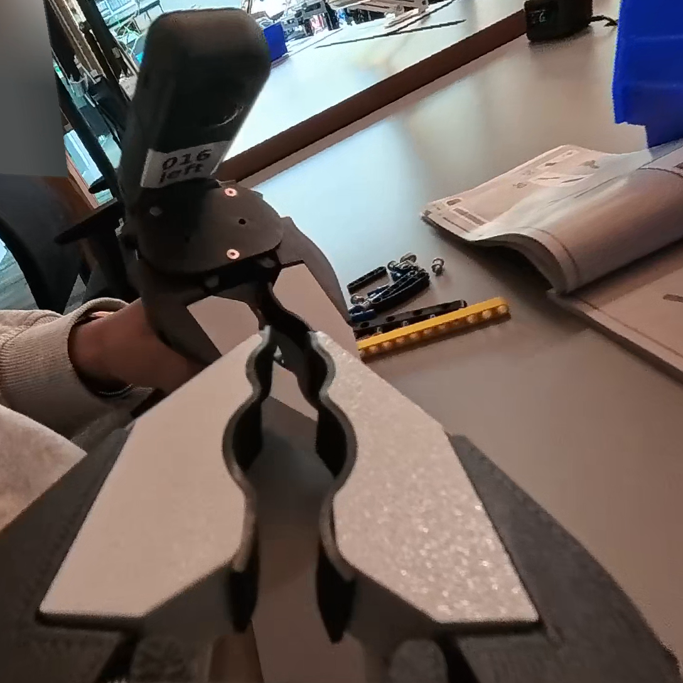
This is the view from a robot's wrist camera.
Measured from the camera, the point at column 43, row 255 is 106 cm away.
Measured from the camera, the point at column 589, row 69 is 57 cm away.
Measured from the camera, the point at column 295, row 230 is 26 cm away.
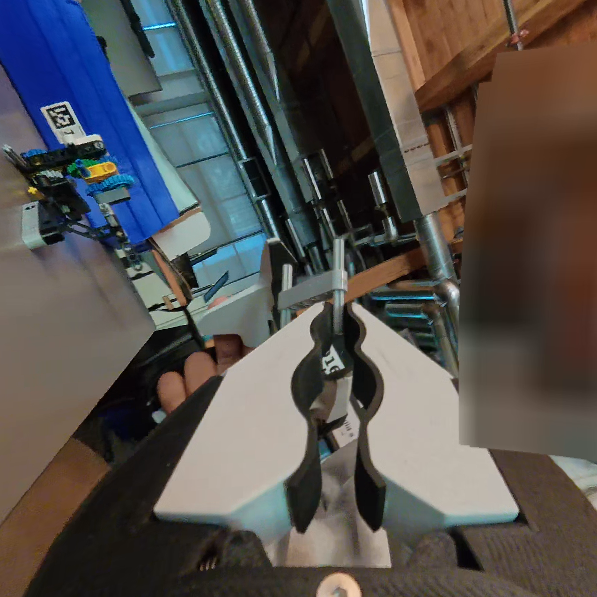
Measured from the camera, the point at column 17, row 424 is 11 cm away.
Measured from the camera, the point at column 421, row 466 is 7 cm away.
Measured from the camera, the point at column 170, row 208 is 54 cm away.
